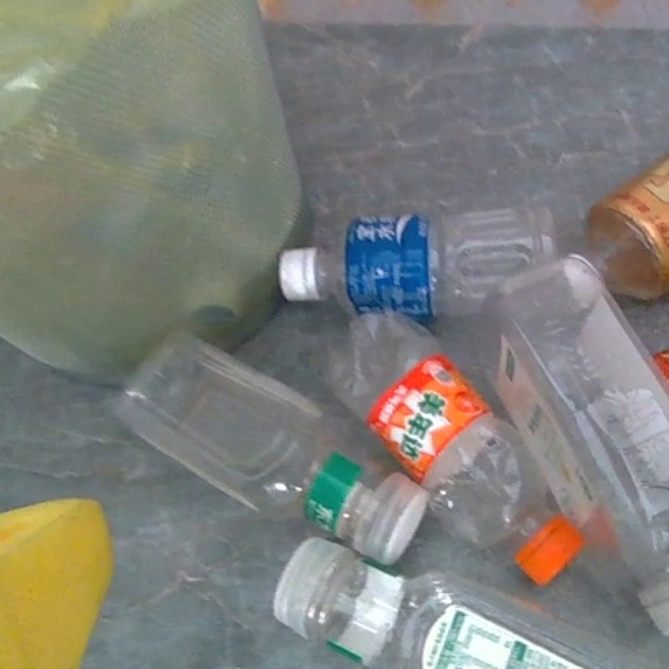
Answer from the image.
Please identify which of the green-capped bottle at (246, 429) and the orange-capped bottle at (480, 472) is closest to the gripper fingertips. Reply in plain English.

Looking at the green-capped bottle at (246, 429) and the orange-capped bottle at (480, 472), the one closer to the robot's fingers is the orange-capped bottle.

how much further forward from the fingertips to the orange-labelled bottle at (427, 416)
Measure in inches. Reply in plain English.

The approach depth from the fingertips to the orange-labelled bottle at (427, 416) is about 7.1 inches.

From the wrist camera view, is the blue-labelled bottle at (396, 264) on the gripper's left side?

yes

Calculate the tool-frame translation, excluding approach, that aligns the gripper with the white-capped bottle at (435, 633). Measure in inches. Reply in plain English.

Depth aside, aligning with the white-capped bottle at (435, 633) needs a move of 0.2 inches to the right and 6.4 inches down.

How far forward until the jaws are level with the blue-labelled bottle at (396, 264) in inches? Reply in plain English.

Along the gripper's pointing direction, the blue-labelled bottle at (396, 264) lies ahead of the fingertips by 10.1 inches.

